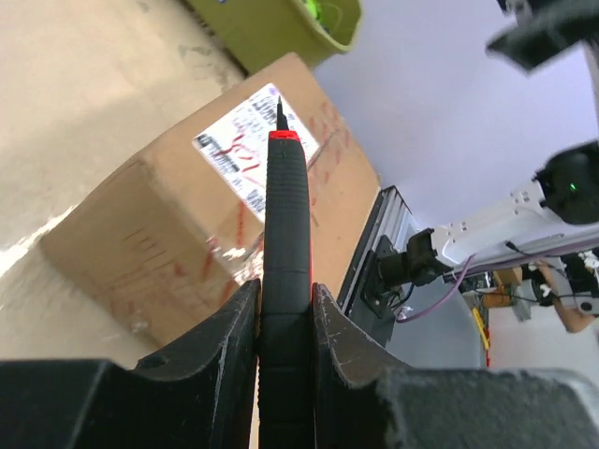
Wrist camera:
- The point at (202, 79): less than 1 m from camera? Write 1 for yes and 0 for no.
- 1
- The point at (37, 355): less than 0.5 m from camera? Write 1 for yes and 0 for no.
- 1
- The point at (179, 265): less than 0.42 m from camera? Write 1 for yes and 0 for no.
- 1
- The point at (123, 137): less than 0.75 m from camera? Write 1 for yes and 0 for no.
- 1
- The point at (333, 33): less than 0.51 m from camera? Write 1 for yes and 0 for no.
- 0
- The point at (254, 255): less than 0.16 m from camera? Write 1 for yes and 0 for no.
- 0
